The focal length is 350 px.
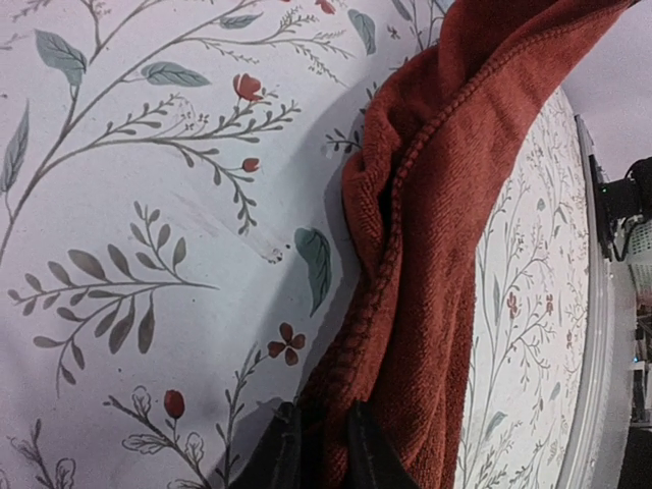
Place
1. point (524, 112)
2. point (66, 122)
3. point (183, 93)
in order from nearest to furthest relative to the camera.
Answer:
point (66, 122) → point (183, 93) → point (524, 112)

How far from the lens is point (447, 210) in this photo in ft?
0.404

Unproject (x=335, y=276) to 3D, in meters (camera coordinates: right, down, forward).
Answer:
(0.004, 0.013, 0.118)

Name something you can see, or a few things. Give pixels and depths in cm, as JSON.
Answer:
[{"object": "red towel", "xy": [458, 204], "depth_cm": 12.8}]

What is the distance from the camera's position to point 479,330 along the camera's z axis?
0.162 metres

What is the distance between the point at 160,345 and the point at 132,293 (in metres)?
0.015

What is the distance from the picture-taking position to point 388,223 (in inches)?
4.77

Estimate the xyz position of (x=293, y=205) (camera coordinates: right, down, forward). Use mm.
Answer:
(-10, -11, 114)

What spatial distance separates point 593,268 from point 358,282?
40.1 centimetres

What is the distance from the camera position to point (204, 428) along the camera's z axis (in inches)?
3.25

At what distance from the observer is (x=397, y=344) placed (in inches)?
4.42

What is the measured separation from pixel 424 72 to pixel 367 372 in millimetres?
152

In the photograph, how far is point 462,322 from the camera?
0.139 meters

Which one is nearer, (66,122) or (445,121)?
(66,122)

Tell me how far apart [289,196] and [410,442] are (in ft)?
0.299

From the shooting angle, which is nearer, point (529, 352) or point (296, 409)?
point (296, 409)

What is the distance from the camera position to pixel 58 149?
0.074m

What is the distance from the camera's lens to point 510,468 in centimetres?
16.5
